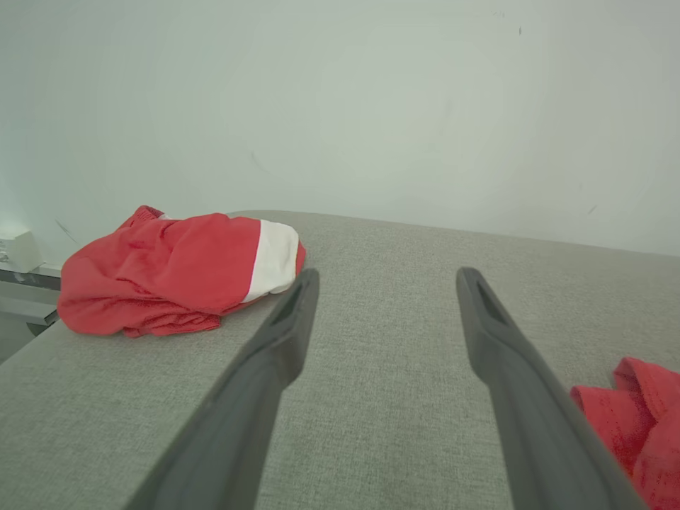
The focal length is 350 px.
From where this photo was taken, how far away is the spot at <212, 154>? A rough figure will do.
Approx. 65 cm.
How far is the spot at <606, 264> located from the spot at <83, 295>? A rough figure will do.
Approx. 50 cm.
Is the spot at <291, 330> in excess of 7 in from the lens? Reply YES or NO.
NO.
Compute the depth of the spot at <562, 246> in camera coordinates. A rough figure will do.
Approx. 38 cm.
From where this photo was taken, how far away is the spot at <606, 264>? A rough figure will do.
Approx. 34 cm.
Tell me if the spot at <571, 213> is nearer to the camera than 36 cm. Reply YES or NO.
NO.
